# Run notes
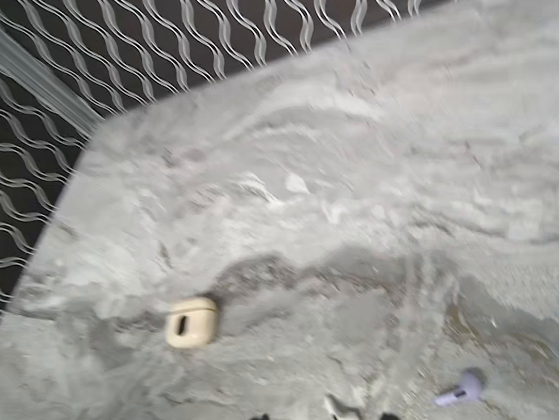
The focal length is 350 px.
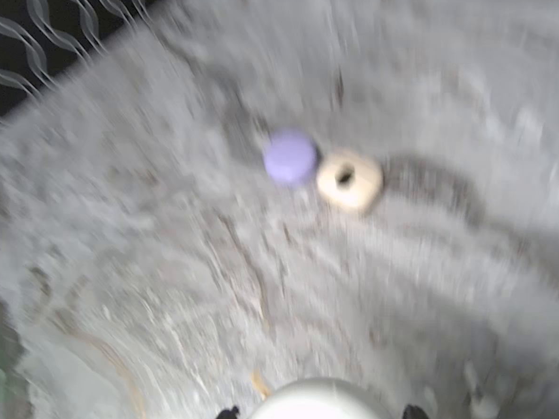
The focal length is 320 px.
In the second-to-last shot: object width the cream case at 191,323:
55 millimetres
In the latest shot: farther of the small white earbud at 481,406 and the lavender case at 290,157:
the lavender case
